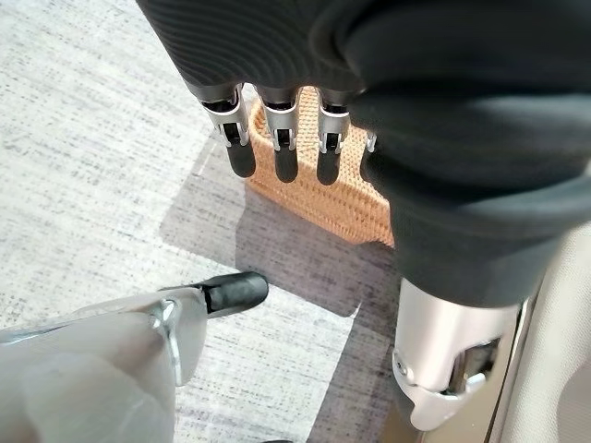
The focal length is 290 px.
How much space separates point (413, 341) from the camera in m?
0.077

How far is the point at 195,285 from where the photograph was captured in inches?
19.28

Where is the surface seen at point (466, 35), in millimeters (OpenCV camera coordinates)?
(24, -29, 42)

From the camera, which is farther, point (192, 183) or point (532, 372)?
point (192, 183)

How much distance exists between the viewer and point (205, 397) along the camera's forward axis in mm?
488

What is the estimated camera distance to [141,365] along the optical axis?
18.1cm

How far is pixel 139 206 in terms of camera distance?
492 mm

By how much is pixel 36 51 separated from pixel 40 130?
0.143 meters

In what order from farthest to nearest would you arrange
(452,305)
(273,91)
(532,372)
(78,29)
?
(78,29) > (532,372) > (273,91) > (452,305)

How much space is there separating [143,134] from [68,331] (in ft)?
1.444

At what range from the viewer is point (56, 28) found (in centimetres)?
49.0

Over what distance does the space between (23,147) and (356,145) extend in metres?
0.539

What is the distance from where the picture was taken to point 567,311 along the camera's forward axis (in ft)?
1.173

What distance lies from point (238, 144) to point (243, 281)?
0.375 meters

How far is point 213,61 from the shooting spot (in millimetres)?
80

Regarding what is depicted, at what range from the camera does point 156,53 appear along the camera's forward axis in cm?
52.8

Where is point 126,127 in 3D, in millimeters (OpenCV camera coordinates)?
(-304, -190, 500)

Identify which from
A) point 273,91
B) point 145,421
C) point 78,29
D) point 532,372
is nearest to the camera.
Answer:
point 273,91

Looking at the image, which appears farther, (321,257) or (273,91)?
(321,257)

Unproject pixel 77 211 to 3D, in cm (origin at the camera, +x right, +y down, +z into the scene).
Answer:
(-36.6, -4.1, 46.7)

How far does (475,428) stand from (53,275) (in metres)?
0.635
